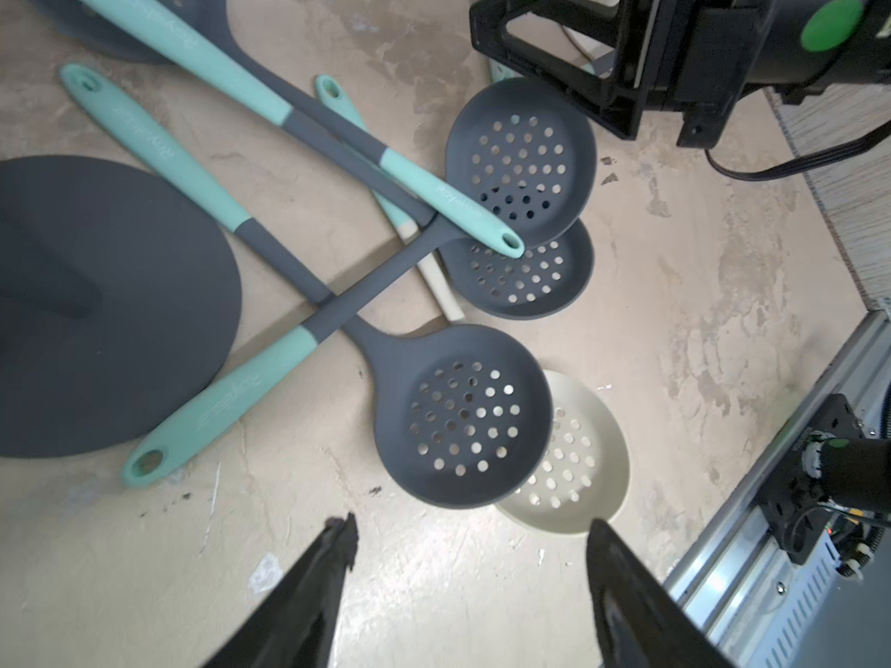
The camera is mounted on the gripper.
Question: Can you estimate how wide the teal handle at pixel (205, 417) actually is? [centimeters] Leave out the unit.
Answer: 2.1

Question: How far is the teal handle at pixel (205, 417) from where the picture was taken? [centimeters] Leave out the unit.
Answer: 18.3

